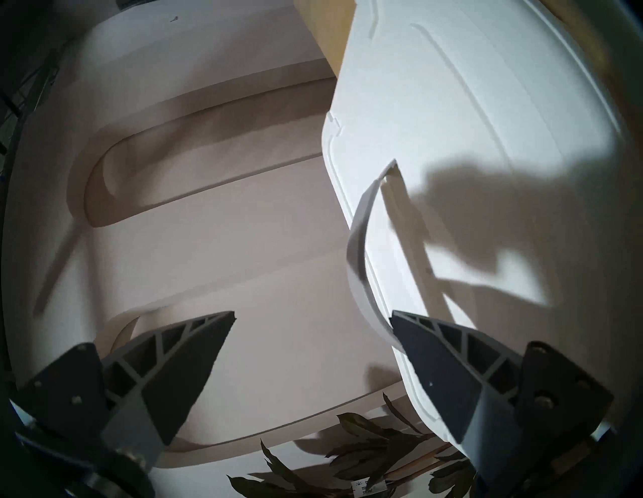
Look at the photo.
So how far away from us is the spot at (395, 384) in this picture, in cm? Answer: 121.0 centimetres.
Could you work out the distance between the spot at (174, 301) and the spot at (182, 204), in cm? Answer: 51.9 centimetres.
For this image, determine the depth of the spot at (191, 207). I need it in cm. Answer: 125.0 centimetres.
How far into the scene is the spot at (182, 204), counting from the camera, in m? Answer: 1.252 metres.
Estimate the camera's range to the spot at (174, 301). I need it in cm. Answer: 124.4 centimetres.
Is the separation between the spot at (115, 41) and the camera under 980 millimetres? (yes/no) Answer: No.
